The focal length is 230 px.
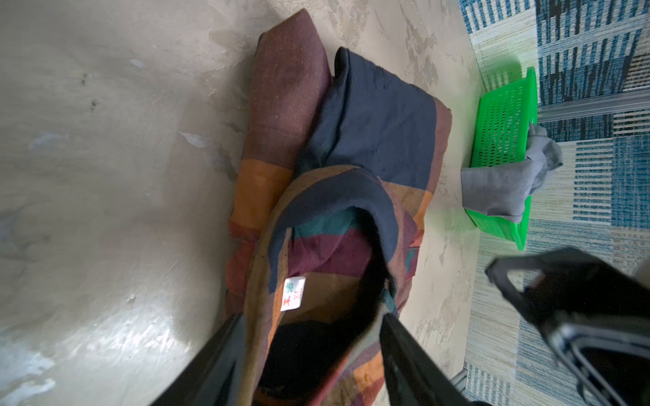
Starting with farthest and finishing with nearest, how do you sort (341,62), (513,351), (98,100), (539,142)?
(513,351), (539,142), (341,62), (98,100)

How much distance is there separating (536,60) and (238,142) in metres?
0.766

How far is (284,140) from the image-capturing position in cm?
12.7

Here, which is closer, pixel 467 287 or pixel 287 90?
pixel 287 90

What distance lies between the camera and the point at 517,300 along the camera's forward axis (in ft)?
0.586

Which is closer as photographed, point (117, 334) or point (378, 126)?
point (117, 334)

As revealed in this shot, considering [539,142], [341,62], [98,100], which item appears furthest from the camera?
[539,142]

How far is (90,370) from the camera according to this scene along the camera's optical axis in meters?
0.111

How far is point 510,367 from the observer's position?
0.595 m

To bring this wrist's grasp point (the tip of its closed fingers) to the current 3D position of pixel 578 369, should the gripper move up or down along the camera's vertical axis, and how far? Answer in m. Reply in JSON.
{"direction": "down", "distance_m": 0.040}

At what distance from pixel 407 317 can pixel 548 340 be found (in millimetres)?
241

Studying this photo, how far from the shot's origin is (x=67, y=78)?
0.333 feet

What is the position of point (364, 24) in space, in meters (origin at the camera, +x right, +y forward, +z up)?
(0.058, 0.246, 0.174)

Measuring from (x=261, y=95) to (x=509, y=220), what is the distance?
534mm

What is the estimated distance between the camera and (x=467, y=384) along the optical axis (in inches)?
25.37

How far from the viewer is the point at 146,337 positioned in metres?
0.126

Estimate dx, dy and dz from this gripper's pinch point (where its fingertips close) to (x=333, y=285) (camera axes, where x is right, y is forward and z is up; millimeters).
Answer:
(16, 63, -7)

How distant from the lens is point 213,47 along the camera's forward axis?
0.468 ft

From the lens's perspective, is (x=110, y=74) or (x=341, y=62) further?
(x=341, y=62)

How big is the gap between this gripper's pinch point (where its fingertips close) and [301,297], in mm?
55

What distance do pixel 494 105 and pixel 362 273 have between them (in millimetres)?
622

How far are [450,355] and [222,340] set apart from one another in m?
0.655

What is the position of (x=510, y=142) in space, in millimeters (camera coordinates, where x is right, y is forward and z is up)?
(429, 489, 108)

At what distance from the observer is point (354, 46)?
23.5 cm

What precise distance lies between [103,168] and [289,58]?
0.357 ft

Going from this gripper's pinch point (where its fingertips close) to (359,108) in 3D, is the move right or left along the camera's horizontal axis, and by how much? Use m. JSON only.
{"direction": "right", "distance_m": 0.031}

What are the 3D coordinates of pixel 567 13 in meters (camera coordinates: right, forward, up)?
(0.507, 0.450, 0.338)
